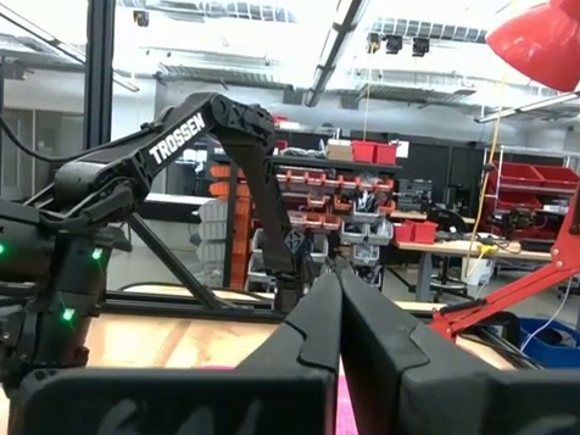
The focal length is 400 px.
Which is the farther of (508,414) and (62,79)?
(62,79)

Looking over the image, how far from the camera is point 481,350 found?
706 millimetres

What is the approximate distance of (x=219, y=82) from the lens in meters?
5.40

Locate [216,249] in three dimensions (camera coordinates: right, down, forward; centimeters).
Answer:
(-61.7, 26.8, 331.1)

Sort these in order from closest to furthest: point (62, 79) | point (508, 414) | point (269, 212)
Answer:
point (508, 414), point (269, 212), point (62, 79)

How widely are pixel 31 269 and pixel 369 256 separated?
2.53 m

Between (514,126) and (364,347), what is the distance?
6.23 m

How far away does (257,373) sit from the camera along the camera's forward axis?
35 mm

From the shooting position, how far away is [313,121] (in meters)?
5.43

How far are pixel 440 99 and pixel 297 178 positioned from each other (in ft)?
11.56

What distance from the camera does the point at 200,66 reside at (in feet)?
17.24

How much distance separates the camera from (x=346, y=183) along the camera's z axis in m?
2.72

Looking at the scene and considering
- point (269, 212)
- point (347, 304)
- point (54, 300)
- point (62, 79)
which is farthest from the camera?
point (62, 79)

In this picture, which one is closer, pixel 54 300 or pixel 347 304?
pixel 347 304

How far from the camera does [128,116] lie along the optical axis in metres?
5.30

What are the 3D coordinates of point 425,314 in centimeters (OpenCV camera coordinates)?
(29.7, 21.3, 84.1)

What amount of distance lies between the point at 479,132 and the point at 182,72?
4.18 meters

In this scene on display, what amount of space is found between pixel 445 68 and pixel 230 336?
16.942 ft

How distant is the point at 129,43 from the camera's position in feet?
16.06

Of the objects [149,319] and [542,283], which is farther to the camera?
[149,319]

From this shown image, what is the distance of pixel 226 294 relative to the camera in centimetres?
91.0

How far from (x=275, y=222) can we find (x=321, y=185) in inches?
82.78

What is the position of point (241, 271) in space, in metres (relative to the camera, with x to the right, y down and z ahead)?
(-0.380, 0.428, 3.127)
